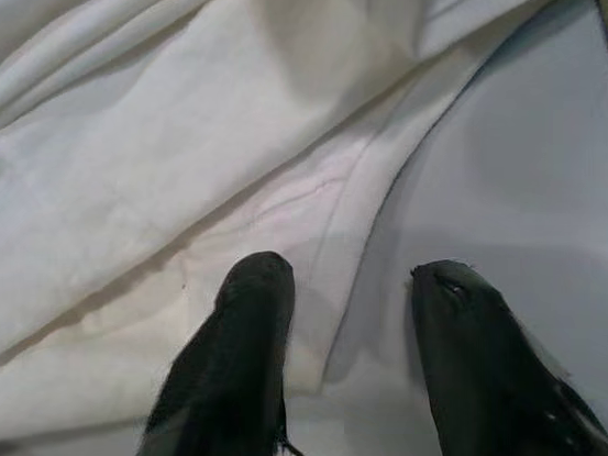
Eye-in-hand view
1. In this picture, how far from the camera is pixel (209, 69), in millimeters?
About 125 mm.
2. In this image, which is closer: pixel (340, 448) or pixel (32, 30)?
Pixel (340, 448).
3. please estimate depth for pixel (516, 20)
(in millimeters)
About 102 mm.
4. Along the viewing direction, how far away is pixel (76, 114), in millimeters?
About 144 mm.
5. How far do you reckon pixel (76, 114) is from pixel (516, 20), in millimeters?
About 128 mm.
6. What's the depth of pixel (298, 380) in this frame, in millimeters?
About 114 mm.
